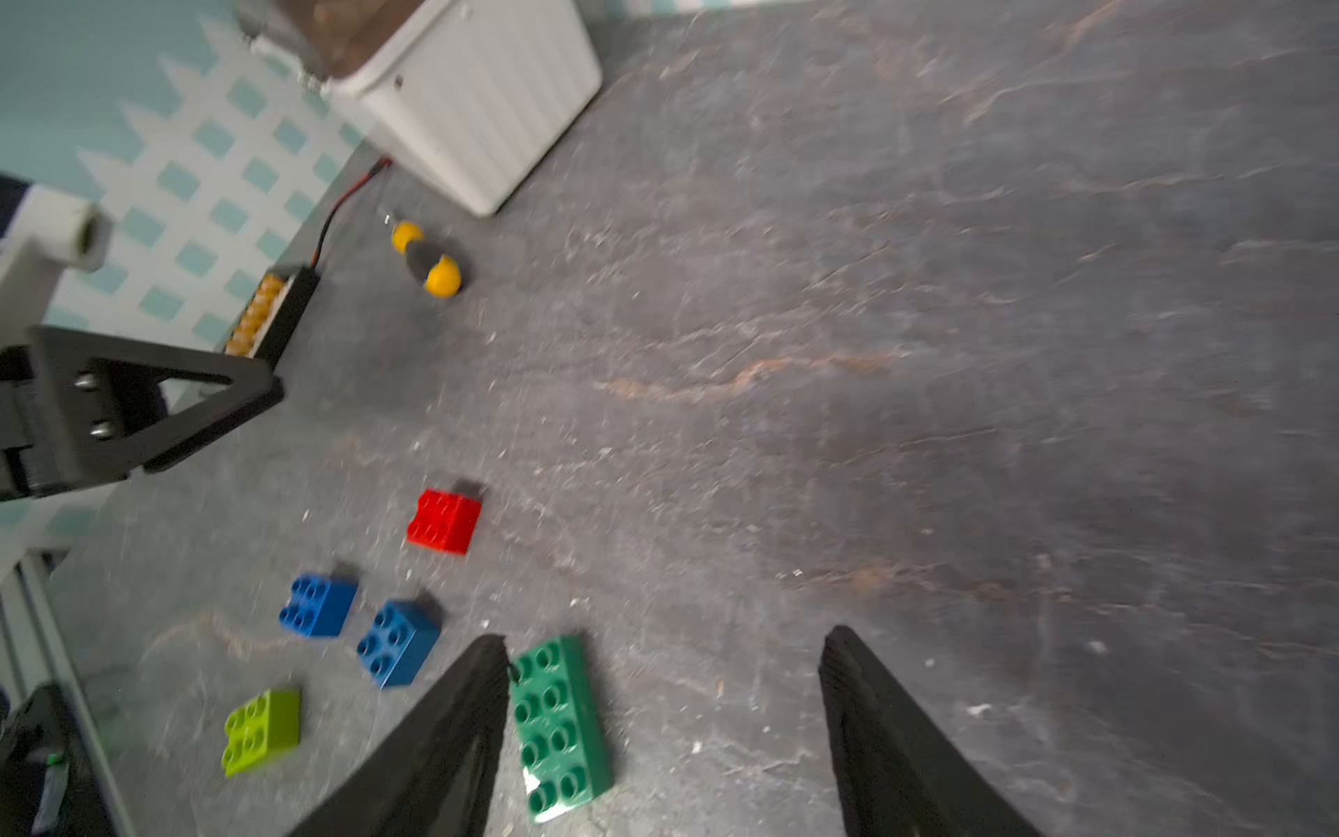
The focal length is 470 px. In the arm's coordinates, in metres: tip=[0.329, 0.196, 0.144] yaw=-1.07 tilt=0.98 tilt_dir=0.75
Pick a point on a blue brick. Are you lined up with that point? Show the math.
Blue brick: at (397, 643)
Going straight down, the gripper lands at: (768, 671)
Gap right in the picture ≈ -0.201 m
Gap up in the picture ≈ 0.011 m
Picture right, in the arm's axes = (cos(yaw), sin(yaw)) = (cos(-1.07), sin(-1.07)) = (0.480, -0.877)
Picture up, in the arm's axes = (-sin(yaw), cos(yaw)) = (0.877, 0.480)
Move = gap right × picture right + gap up × picture up = -0.201 × (0.480, -0.877) + 0.011 × (0.877, 0.480) = (-0.087, 0.182) m
Target = tip + move = (0.329, 0.196) + (-0.087, 0.182) = (0.242, 0.378) m
Length of the move = √((-0.087)² + 0.182²) = 0.202 m
Lined up (within 0.02 m)? 0.202 ≥ 0.02, so no
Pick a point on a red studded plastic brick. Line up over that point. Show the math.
Red studded plastic brick: at (448, 513)
Going straight down, the gripper lands at: (768, 671)
Gap right in the picture ≈ -0.181 m
Gap up in the picture ≈ 0.076 m
Picture right, in the arm's axes = (cos(yaw), sin(yaw)) = (cos(-1.07), sin(-1.07)) = (0.480, -0.877)
Picture up, in the arm's axes = (-sin(yaw), cos(yaw)) = (0.877, 0.480)
Move = gap right × picture right + gap up × picture up = -0.181 × (0.480, -0.877) + 0.076 × (0.877, 0.480) = (-0.020, 0.195) m
Target = tip + move = (0.329, 0.196) + (-0.020, 0.195) = (0.309, 0.391) m
Length of the move = √((-0.020)² + 0.195²) = 0.196 m
Lined up already (within 0.02 m)? 0.196 ≥ 0.02, so no
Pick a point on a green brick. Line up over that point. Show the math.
Green brick: at (565, 759)
Going straight down, the gripper lands at: (768, 671)
Gap right in the picture ≈ -0.090 m
Gap up in the picture ≈ -0.034 m
Picture right, in the arm's axes = (cos(yaw), sin(yaw)) = (cos(-1.07), sin(-1.07)) = (0.480, -0.877)
Picture up, in the arm's axes = (-sin(yaw), cos(yaw)) = (0.877, 0.480)
Move = gap right × picture right + gap up × picture up = -0.090 × (0.480, -0.877) + (-0.034) × (0.877, 0.480) = (-0.073, 0.063) m
Target = tip + move = (0.329, 0.196) + (-0.073, 0.063) = (0.256, 0.259) m
Length of the move = √((-0.073)² + 0.063²) = 0.096 m
Lined up already (within 0.02 m)? 0.096 ≥ 0.02, so no
